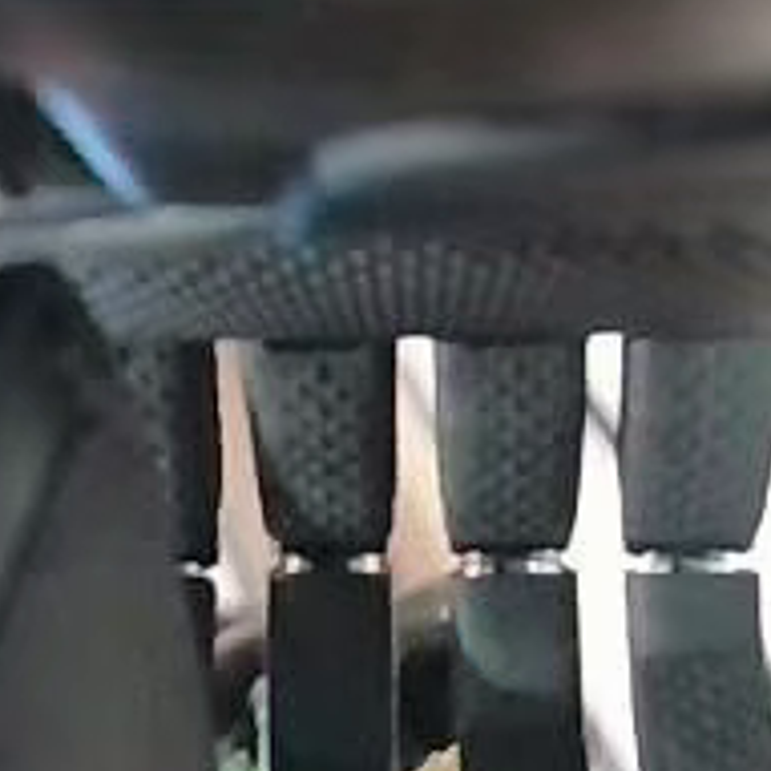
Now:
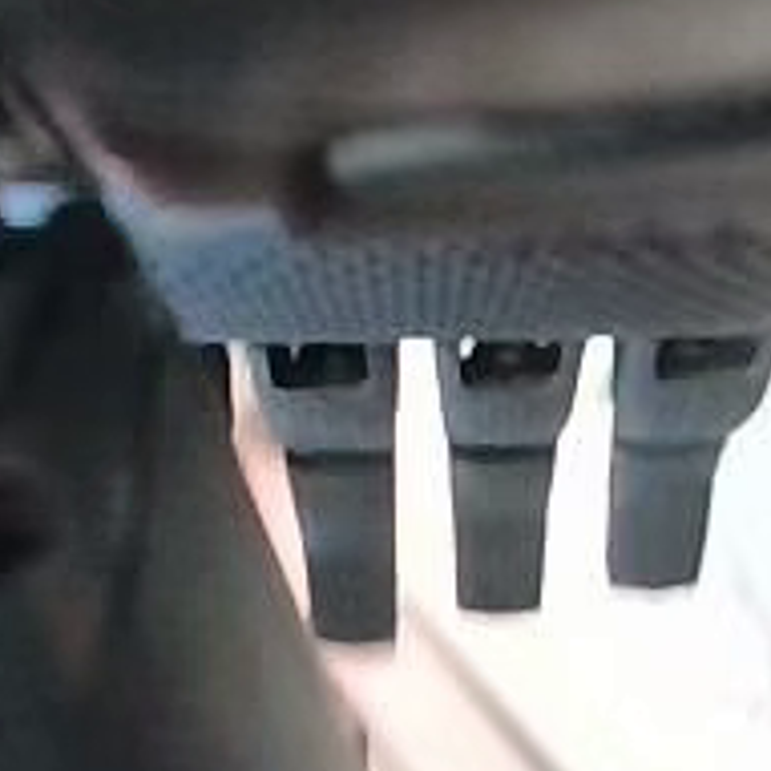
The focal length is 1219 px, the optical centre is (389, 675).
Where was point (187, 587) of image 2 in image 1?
on the gripper
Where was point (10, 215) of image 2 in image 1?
moved
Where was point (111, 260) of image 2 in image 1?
on the gripper
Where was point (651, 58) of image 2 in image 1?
on the gripper
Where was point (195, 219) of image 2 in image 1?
on the gripper
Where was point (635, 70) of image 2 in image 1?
on the gripper
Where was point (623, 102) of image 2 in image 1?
on the gripper
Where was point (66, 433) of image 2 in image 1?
on the gripper
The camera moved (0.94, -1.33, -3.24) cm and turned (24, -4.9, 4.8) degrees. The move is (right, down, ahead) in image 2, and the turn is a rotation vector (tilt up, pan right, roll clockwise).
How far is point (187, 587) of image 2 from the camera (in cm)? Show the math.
Match in image 1: it moves with the camera, so can't triangulate
Estimated depth ≈ 5.6 cm
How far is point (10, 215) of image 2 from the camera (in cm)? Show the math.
Match in image 1: it moved, so can't triangulate
Estimated depth ≈ 5.2 cm
